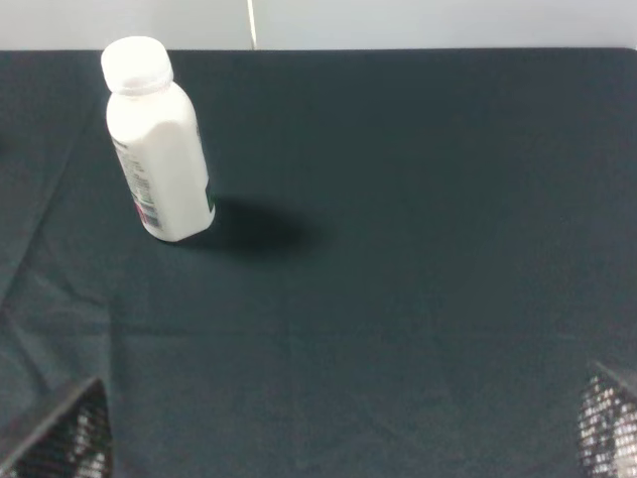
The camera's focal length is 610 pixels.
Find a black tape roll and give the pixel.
not visible
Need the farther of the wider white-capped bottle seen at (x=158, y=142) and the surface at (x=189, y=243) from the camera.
the surface at (x=189, y=243)
